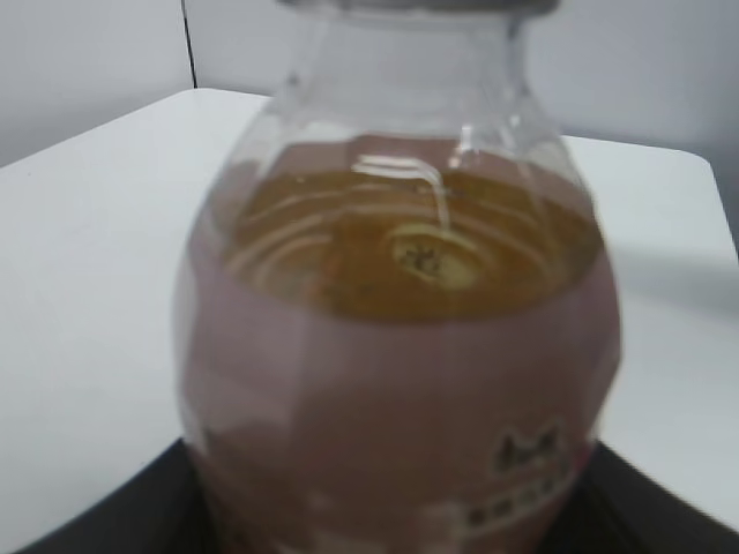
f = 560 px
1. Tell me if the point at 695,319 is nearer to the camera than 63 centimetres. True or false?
True
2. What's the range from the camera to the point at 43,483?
In camera coordinates, the point at 43,483 has a depth of 20.3 centimetres.
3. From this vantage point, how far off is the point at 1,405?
The estimated depth of the point at 1,405 from the camera is 23.1 centimetres.
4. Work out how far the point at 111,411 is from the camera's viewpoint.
The point at 111,411 is at a depth of 23.0 centimetres.
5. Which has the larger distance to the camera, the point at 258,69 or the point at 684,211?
Measured from the camera, the farther of the point at 258,69 and the point at 684,211 is the point at 258,69.
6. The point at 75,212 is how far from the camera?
Relative to the camera, the point at 75,212 sits at a depth of 35.8 centimetres.
